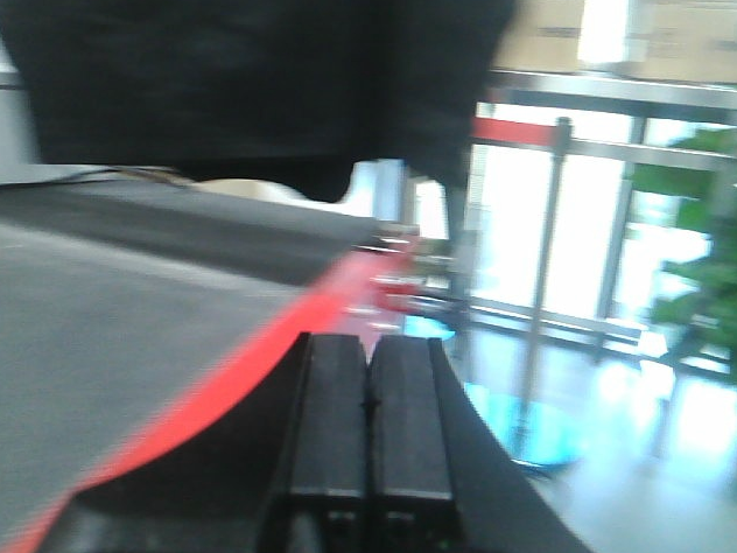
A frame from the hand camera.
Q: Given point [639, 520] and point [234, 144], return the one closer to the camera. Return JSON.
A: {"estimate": "point [234, 144]"}
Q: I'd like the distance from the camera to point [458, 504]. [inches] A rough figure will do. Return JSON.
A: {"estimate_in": 3}
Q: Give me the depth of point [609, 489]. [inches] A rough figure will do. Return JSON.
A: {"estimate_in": 58}
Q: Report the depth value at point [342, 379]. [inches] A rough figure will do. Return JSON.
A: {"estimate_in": 4}
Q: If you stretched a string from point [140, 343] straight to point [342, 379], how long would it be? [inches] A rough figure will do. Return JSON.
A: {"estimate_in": 14}
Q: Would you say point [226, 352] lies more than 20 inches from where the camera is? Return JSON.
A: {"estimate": false}
